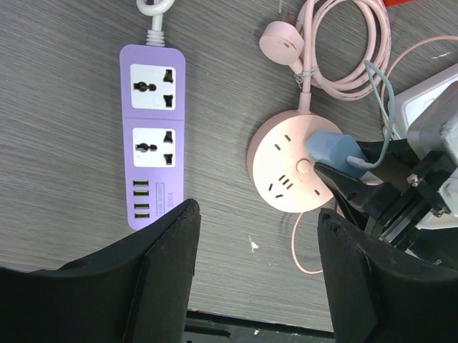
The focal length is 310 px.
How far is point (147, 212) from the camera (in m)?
0.278
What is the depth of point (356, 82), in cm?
30.6
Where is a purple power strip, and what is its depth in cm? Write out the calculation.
Position in the image: (152, 64)
Edges: (123, 137), (183, 135)
Size in pixels = √((183 - 123)² + (137 - 135)²) = 60 px
True size ≈ 4.8 cm
Depth = focal length · true size / size in pixels = 310 · 4.8 / 60 = 24.8 cm
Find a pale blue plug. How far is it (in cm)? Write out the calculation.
Position in the image: (331, 146)
Edges: (332, 166), (345, 135)
Size in pixels = √((345 - 332)² + (166 - 135)²) = 34 px
True size ≈ 2.8 cm
Depth = focal length · true size / size in pixels = 310 · 2.8 / 34 = 25.5 cm
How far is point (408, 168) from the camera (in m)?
0.216
